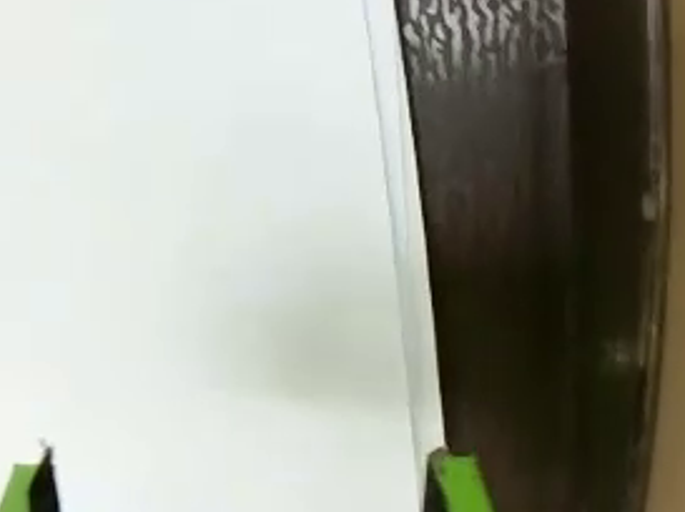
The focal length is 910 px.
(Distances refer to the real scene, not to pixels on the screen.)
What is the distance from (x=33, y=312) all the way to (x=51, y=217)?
0.030 m

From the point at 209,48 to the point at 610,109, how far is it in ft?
0.245

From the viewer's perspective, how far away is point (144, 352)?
0.670 feet

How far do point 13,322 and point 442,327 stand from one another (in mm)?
114

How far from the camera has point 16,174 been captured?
20.0 centimetres

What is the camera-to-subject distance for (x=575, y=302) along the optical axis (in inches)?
6.15

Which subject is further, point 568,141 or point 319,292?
point 319,292

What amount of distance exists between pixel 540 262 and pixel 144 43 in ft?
0.283

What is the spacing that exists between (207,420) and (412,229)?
0.073 meters

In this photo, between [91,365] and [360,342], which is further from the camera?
[91,365]

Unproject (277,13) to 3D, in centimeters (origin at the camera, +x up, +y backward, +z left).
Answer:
(4.3, -15.8, 1.1)

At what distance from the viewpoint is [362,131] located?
0.526ft

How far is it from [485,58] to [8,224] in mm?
123

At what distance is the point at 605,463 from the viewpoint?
163 mm

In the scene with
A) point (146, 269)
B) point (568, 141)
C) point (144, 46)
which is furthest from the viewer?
point (146, 269)

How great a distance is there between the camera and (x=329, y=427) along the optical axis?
18.9 cm

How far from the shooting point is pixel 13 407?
0.235 meters

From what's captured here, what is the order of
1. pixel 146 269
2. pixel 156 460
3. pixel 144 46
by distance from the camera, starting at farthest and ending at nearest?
pixel 156 460 > pixel 146 269 > pixel 144 46

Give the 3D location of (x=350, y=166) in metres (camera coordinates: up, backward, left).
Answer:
(0.016, -0.164, -0.001)

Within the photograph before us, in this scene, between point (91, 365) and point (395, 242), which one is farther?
point (91, 365)

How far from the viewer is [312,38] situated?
0.157 metres

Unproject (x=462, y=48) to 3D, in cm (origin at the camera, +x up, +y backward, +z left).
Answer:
(3.4, -14.7, -2.0)

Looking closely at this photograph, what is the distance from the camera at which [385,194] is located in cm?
16.3
